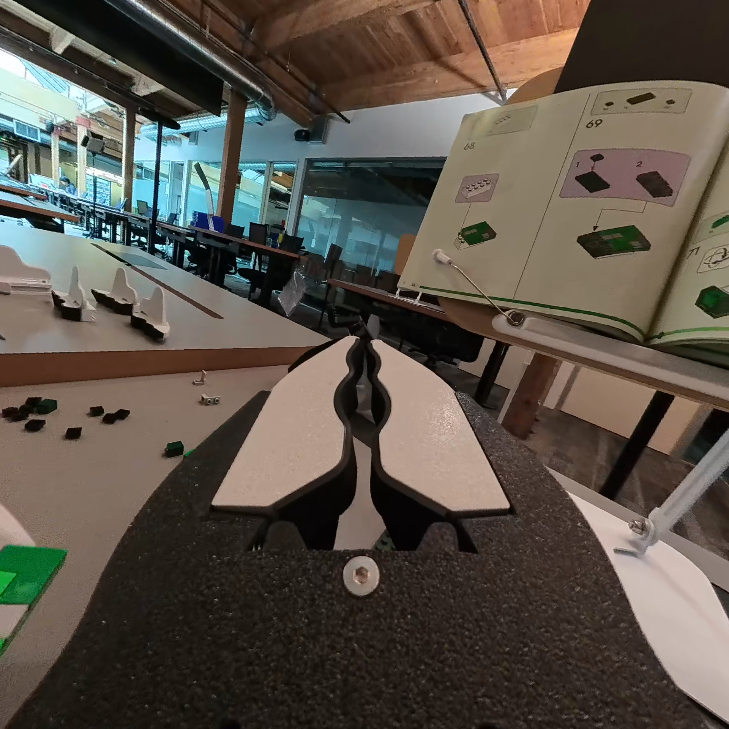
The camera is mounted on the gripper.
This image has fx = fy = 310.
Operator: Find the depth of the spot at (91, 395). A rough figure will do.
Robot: 28 cm
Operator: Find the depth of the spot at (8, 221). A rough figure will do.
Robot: 217 cm
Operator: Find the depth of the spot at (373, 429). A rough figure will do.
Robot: 36 cm
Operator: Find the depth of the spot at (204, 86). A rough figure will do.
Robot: 409 cm
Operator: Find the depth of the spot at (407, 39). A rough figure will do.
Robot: 351 cm
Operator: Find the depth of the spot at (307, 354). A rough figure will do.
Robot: 39 cm
